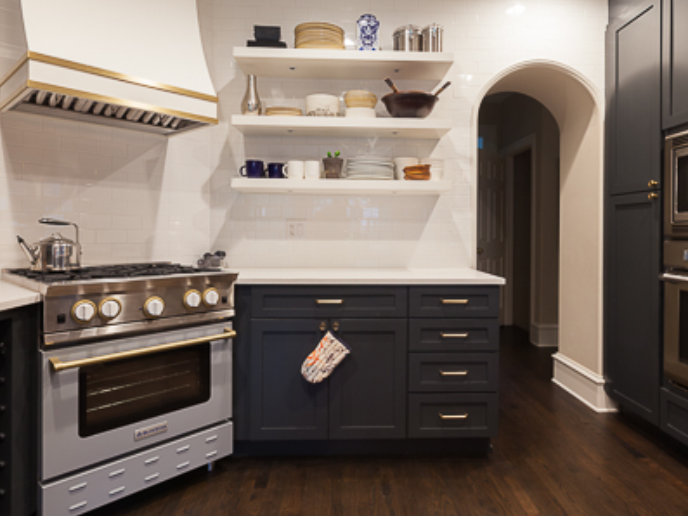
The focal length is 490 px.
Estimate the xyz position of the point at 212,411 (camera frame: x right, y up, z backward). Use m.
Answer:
(-0.62, -0.72, -2.40)

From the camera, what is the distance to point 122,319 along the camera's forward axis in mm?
2074

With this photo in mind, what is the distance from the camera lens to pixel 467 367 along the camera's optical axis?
2555 mm

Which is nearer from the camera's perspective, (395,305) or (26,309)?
(26,309)

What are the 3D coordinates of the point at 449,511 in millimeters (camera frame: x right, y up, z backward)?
(450, -1071, -2112)

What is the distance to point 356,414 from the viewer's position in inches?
101

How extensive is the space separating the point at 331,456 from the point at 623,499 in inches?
54.4

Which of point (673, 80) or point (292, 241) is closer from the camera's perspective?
point (673, 80)

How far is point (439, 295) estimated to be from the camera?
2.53 metres

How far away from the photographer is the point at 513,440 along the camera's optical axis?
110 inches

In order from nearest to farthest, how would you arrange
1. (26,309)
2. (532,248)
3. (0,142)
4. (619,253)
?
(26,309), (0,142), (619,253), (532,248)

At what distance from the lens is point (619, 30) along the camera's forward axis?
298cm

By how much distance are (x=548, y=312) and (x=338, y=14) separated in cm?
349

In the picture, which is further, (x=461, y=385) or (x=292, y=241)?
(x=292, y=241)

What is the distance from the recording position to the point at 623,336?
9.72 ft

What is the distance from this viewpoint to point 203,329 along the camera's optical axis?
2338 millimetres

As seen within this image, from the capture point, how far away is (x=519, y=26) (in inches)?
125

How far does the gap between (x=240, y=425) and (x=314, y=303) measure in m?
0.72

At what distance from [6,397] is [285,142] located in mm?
1967

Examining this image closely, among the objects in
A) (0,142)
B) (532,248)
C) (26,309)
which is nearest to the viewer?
(26,309)

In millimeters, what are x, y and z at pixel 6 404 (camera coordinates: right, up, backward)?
(-1211, -523, -1852)

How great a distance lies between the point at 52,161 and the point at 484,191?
424cm

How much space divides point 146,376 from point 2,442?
0.53 meters
